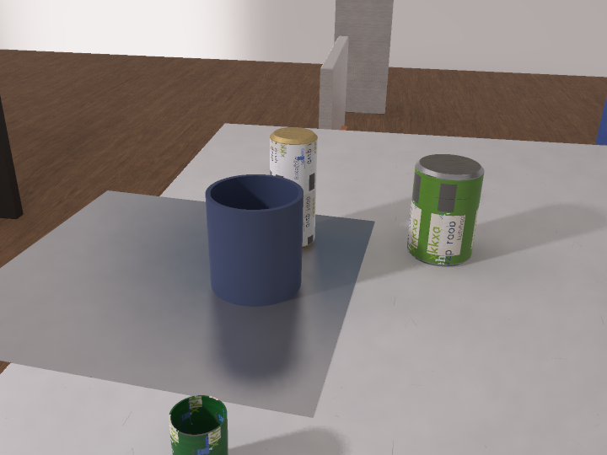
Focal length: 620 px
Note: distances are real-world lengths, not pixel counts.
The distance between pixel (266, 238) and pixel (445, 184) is 20.3 centimeters.
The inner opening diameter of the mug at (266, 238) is 8.7 centimeters.
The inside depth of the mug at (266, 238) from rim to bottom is 9.5 centimeters.
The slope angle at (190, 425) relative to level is 89 degrees.
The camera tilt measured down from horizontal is 26 degrees.
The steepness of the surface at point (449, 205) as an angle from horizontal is 90 degrees.
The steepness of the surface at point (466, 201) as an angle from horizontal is 90 degrees.
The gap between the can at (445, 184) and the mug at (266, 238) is 13.5 centimeters.
